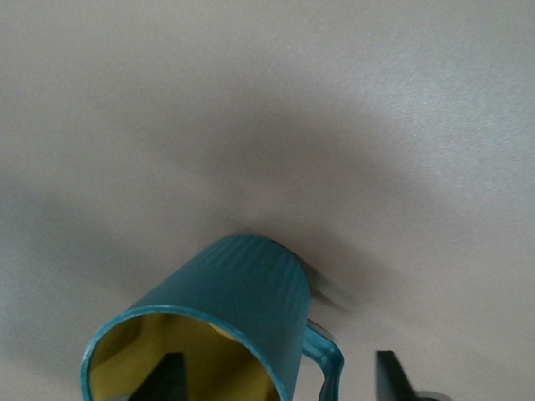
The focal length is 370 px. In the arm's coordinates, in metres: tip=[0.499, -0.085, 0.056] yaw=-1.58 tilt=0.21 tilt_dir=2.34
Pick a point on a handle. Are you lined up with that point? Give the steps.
Handle: at (319, 349)
Where the gripper would land: (300, 302)
Error right in the image ≈ 0.014 m
Error up in the image ≈ -0.021 m
Image right, in the arm's axes = (cos(yaw), sin(yaw)) = (cos(-1.58), sin(-1.58)) = (-0.009, -1.000)
Image up, in the arm's axes = (-sin(yaw), cos(yaw)) = (1.000, -0.009)
Move = error right * image right + error up * image up = 0.014 * (-0.009, -1.000) + (-0.021) * (1.000, -0.009) = (-0.021, -0.014) m
Target = tip + move = (0.499, -0.085) + (-0.021, -0.014) = (0.478, -0.099) m
Length of the move = sqrt((-0.021)^2 + (-0.014)^2) = 0.025 m
Lined up (within 0.02 m)? 0.025 >= 0.02, so no
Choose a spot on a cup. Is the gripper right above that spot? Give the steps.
Cup: at (232, 309)
Where the gripper would land: (300, 302)
Error right in the image ≈ -0.011 m
Error up in the image ≈ 0.038 m
Image right, in the arm's axes = (cos(yaw), sin(yaw)) = (cos(-1.58), sin(-1.58)) = (-0.009, -1.000)
Image up, in the arm's axes = (-sin(yaw), cos(yaw)) = (1.000, -0.009)
Move = error right * image right + error up * image up = -0.011 * (-0.009, -1.000) + 0.038 * (1.000, -0.009) = (0.038, 0.011) m
Target = tip + move = (0.499, -0.085) + (0.038, 0.011) = (0.537, -0.074) m
Length of the move = sqrt(0.038^2 + 0.011^2) = 0.040 m
Lined up (within 0.02 m)? 0.040 >= 0.02, so no
